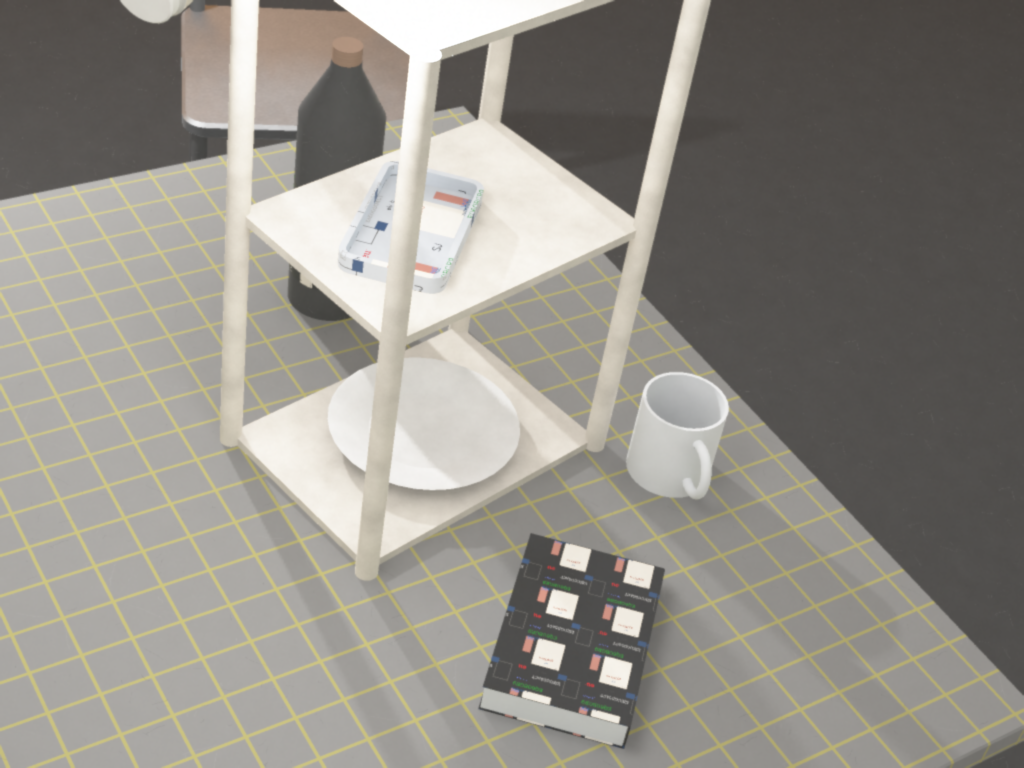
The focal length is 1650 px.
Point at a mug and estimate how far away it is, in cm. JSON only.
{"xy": [671, 447], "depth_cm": 159.3}
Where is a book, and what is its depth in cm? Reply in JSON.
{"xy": [574, 641], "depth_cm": 144.0}
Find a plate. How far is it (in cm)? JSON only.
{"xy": [432, 425], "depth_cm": 164.7}
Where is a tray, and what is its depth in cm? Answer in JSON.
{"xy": [437, 234], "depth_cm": 144.1}
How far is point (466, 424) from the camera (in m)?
1.655
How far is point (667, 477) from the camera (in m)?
1.619
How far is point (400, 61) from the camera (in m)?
3.106
